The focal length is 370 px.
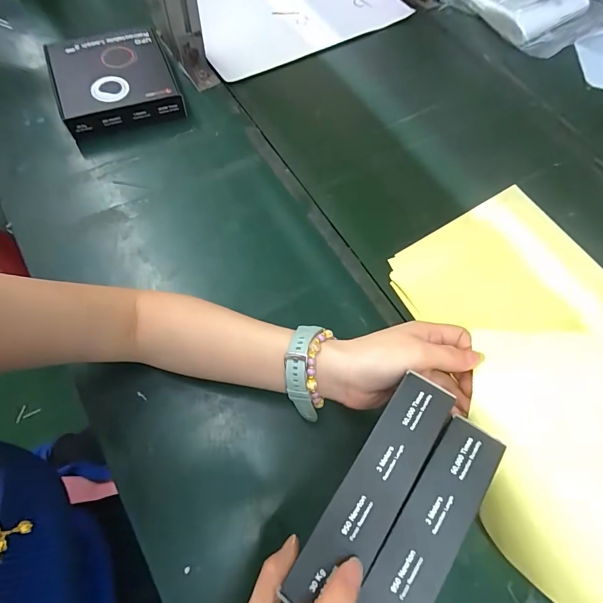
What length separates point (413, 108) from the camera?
585 mm

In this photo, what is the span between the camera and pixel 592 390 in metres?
0.313

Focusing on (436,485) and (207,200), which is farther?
(207,200)

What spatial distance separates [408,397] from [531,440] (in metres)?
0.157

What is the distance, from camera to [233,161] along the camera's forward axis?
508 millimetres

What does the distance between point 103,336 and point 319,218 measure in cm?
28.6

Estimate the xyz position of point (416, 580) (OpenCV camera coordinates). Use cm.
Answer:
(6.3, 15.4, 20.7)

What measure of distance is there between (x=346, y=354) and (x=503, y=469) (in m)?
0.181

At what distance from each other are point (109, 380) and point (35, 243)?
207mm

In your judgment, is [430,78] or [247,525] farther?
[430,78]

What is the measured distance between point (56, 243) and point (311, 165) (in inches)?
13.23

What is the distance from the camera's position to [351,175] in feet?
1.703

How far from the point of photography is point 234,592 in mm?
319

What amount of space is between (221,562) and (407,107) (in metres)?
0.640

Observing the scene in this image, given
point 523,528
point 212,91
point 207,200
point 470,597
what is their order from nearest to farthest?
1. point 523,528
2. point 470,597
3. point 207,200
4. point 212,91

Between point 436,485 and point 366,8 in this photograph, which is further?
point 366,8

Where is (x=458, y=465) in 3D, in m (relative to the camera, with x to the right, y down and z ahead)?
(0.098, 0.103, 0.234)

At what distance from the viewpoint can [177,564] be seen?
32.6 centimetres

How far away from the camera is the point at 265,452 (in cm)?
37.9

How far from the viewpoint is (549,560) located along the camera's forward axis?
0.288m

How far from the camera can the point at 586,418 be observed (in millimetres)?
311

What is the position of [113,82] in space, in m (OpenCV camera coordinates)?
(-0.251, -0.293, 0.500)

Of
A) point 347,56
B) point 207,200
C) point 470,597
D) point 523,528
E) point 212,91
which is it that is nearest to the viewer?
point 523,528
